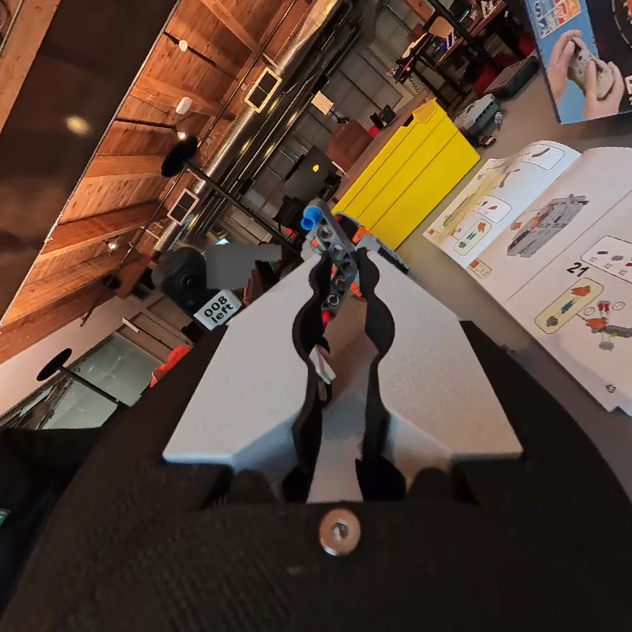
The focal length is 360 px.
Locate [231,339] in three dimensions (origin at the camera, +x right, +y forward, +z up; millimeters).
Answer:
(-21, 93, -5)

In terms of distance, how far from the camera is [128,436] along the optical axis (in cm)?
7.3

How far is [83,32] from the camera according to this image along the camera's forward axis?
2479mm

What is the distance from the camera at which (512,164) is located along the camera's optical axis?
0.979ft

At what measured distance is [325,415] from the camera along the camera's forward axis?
366 millimetres

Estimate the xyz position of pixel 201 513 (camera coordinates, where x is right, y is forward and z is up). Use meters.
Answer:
(-0.017, 0.058, -0.029)

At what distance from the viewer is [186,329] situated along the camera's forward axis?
2.555m

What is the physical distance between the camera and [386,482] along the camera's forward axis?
0.220m

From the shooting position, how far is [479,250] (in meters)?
0.288

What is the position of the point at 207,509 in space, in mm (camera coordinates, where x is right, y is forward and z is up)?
(-17, 62, -30)

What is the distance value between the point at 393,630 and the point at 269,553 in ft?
0.058

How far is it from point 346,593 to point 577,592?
0.029 meters

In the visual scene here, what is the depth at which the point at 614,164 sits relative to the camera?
200 millimetres

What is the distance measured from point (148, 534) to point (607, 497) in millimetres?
72

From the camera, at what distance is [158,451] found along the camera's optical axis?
0.070 meters
